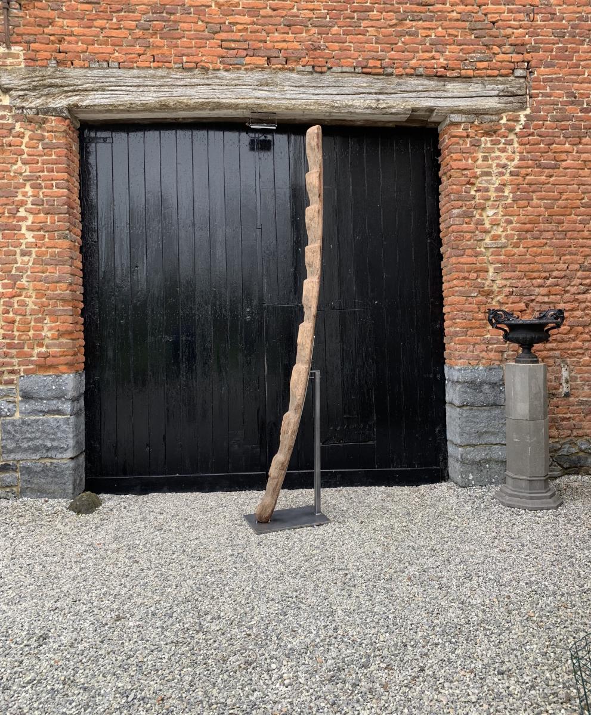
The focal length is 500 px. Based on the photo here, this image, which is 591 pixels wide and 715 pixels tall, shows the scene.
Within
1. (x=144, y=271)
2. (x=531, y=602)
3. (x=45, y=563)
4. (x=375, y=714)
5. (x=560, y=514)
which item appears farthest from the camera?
(x=144, y=271)

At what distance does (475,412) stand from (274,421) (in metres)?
1.81

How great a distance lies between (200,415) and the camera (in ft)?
15.2

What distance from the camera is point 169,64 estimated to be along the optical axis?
4227 millimetres

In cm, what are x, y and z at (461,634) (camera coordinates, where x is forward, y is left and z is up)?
(228, -76, -127)

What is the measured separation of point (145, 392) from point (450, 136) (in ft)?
11.8

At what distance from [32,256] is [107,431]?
1.64m

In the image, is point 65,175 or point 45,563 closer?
point 45,563

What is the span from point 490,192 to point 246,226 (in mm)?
2225

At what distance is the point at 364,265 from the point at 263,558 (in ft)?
9.22

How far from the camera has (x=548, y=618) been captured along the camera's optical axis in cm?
241

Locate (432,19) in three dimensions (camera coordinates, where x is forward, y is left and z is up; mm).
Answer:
(4375, -1201, 2962)

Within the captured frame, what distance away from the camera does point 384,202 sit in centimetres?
476

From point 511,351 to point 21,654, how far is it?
13.4 ft

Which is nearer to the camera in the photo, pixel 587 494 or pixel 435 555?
pixel 435 555

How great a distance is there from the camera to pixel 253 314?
4.67 metres

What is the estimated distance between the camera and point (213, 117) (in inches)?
176

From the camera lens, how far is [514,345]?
4.44 meters

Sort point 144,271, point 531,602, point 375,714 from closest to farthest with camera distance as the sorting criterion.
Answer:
point 375,714, point 531,602, point 144,271

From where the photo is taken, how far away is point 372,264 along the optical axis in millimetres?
4746

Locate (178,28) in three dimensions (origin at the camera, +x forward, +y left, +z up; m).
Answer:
(4.23, 0.99, 2.79)

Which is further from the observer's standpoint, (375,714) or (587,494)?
(587,494)

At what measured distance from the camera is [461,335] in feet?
14.6
